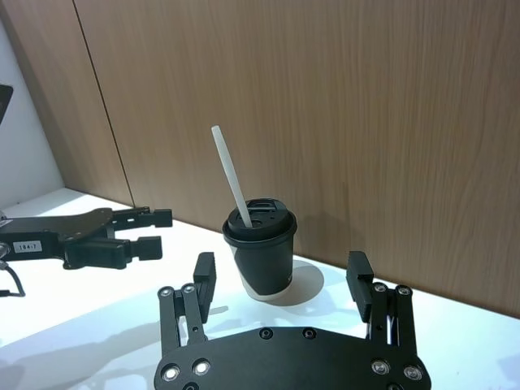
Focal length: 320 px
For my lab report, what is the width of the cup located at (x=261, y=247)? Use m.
Around 0.072 metres
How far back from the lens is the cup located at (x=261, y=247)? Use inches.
Around 13.8 inches
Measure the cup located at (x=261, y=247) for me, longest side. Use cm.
Around 12.3 centimetres
